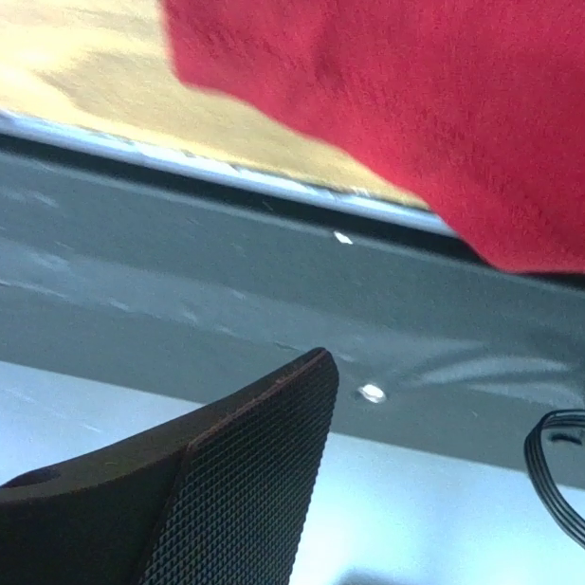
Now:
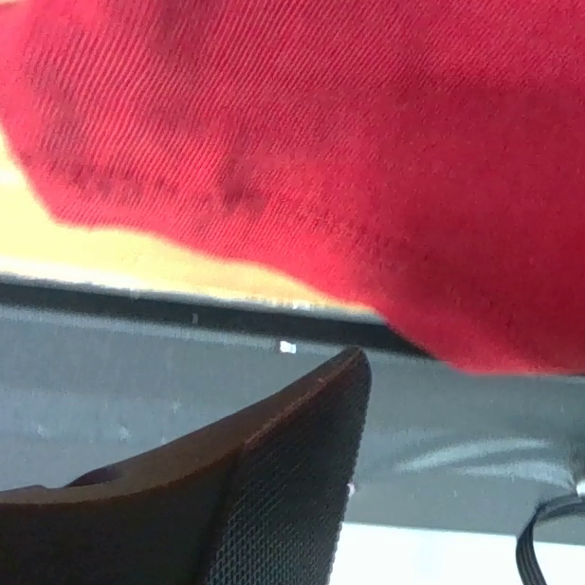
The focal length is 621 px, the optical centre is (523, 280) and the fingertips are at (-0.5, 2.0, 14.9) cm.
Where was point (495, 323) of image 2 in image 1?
[528, 213]
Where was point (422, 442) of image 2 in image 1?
[450, 353]
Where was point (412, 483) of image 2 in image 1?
[437, 397]
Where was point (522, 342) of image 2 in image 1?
[550, 233]
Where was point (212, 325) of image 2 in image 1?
[283, 212]
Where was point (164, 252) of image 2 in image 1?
[258, 126]
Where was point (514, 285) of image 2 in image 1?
[546, 176]
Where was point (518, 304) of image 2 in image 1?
[548, 196]
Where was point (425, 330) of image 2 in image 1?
[467, 219]
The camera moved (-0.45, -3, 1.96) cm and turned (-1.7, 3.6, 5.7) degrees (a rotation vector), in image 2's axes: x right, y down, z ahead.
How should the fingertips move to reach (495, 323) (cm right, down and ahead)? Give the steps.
In image 1: (528, 213)
Lens distortion: small
Corrected for the turn = (528, 213) rotated by (1.7, -3.6, -5.7) degrees = (481, 196)
Parallax in y = 196 - 323 = -127 px
Pixels from centre = 196 - 280 = -84 px
Depth = (focal length · move down - pixels from centre · move ahead) / parallax = (621 · (-3) - (-84) · 1.96) / (-127) = (-1863 - (-164.64)) / (-127) = -1698.36 / (-127) = 13.4 cm
Right of the camera = (x - centre x) · depth / focal length = (495 - 523) · 13.4 / 621 = -0.6 cm
Down from the camera = (y - centre y) · depth / focal length = (323 - 280) · 13.4 / 621 = 0.9 cm
From the fingertips = (right, down, depth) - fingertips = (-0.6, 0.9, 13.4) - (-0.5, 2.0, 14.9) = (-0.1, -1.1, -1.5) cm
Would the fingertips close on that exact spot? no
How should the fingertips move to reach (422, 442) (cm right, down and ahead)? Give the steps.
In image 1: (450, 353)
Lens distortion: small
Corrected for the turn = (450, 353) rotated by (1.7, -3.6, -5.7) degrees = (417, 344)
Parallax in y = 344 - 442 = -98 px
Pixels from centre = 344 - 280 = 64 px
Depth = (focal length · move down - pixels from centre · move ahead) / parallax = (621 · (-3) - 64 · 1.96) / (-98) = (-1863 - 125.44) / (-98) = -1988.44 / (-98) = 20.3 cm
Right of the camera = (x - centre x) · depth / focal length = (422 - 523) · 20.3 / 621 = -3.3 cm
Down from the camera = (y - centre y) · depth / focal length = (442 - 280) · 20.3 / 621 = 5.3 cm
From the fingertips = (right, down, depth) - fingertips = (-3.3, 5.3, 20.3) - (-0.5, 2.0, 14.9) = (-2.8, 3.3, 5.4) cm
Would the fingertips close on that exact spot? no
